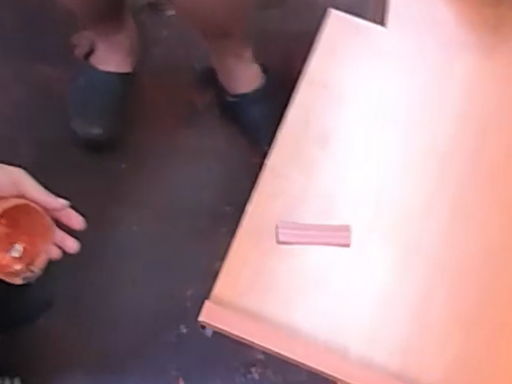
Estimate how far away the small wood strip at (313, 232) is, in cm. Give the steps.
Edge pixels: (275, 232), (351, 236)
True span ~ 7.6 cm
Span in pixels = sqrt((351 - 275)**2 + (236 - 232)**2) = 76 px
Focal length ~ 610 px
Depth = focal length * true span / span in pixels = 610 * 7.6 / 76 = 61.0 cm
